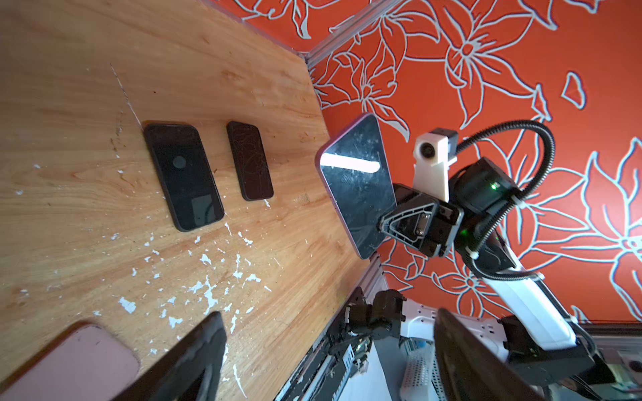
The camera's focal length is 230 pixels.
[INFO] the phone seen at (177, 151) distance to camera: 33.4 centimeters
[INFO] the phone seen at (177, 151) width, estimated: 7.2 centimeters
